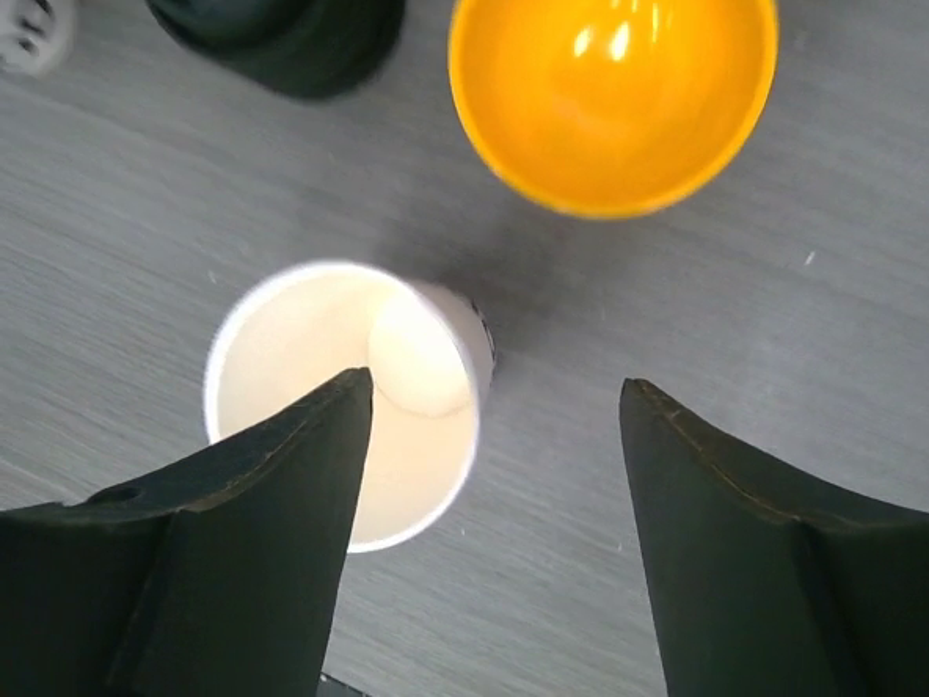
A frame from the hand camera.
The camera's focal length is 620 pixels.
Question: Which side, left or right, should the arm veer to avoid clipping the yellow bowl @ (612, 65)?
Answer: left

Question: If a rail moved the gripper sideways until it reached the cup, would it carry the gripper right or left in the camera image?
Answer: left

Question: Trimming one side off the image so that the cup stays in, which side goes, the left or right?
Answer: right

